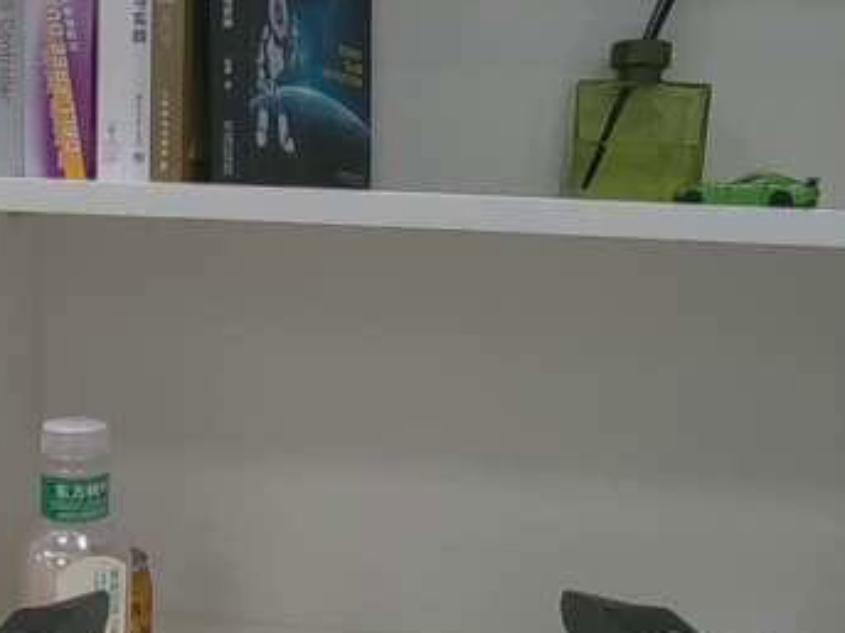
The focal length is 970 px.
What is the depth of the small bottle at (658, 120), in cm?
64.9
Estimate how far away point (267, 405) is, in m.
0.769
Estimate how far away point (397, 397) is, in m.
0.757
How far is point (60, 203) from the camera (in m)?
0.425
